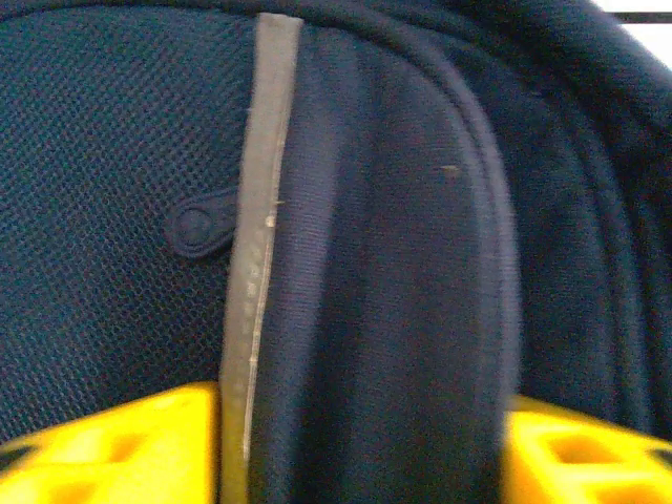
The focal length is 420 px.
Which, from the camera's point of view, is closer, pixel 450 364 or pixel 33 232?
pixel 450 364

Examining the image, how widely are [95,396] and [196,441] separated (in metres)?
0.038

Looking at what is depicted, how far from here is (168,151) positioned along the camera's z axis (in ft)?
0.328

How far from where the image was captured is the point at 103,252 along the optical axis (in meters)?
0.103

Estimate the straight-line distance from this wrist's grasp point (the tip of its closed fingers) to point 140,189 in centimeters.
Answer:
7.0

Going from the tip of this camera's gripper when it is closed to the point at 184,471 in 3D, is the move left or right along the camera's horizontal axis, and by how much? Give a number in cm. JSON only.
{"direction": "left", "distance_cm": 2.7}

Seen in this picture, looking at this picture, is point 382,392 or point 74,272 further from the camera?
point 74,272

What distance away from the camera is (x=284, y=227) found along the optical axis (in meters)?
0.082

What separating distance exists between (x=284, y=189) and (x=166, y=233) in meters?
0.032

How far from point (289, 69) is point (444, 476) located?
3.45 inches

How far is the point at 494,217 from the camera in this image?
0.074 m

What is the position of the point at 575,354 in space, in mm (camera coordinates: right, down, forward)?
(51, 21, 87)

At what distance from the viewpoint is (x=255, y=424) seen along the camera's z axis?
0.257 feet

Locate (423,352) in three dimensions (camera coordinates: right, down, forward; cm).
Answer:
(1.7, 1.8, 7.6)

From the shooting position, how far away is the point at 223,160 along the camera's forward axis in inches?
3.78

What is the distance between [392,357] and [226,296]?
0.037 metres

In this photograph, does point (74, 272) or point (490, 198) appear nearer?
point (490, 198)

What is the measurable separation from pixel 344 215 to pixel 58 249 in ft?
0.250

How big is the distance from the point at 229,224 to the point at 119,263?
34 mm

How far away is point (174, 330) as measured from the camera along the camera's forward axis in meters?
0.093

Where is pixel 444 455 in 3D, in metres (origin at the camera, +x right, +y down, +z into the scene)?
(0.019, 0.035, 0.072)

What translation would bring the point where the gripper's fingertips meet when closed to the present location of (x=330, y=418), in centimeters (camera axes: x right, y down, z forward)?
(-0.2, -0.2, -1.2)

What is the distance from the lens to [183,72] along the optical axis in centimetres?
10.2

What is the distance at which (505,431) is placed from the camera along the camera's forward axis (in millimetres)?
71
